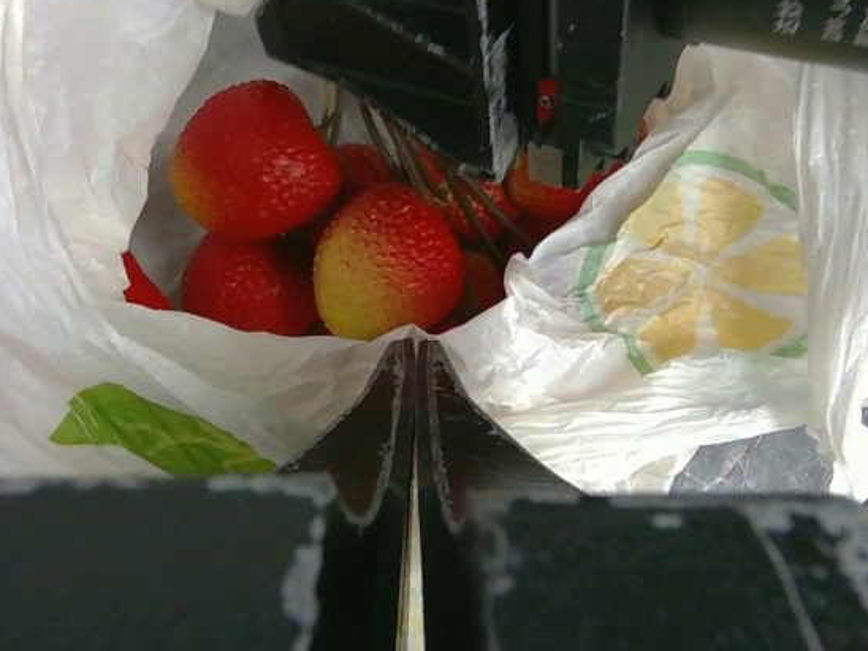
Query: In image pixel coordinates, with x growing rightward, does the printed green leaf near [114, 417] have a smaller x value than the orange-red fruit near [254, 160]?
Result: yes
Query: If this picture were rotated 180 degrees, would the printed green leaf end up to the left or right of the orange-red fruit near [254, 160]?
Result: right
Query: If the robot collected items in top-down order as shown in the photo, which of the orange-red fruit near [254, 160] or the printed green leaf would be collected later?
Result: the printed green leaf
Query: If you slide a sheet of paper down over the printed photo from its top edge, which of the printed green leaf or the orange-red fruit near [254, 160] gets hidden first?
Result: the orange-red fruit
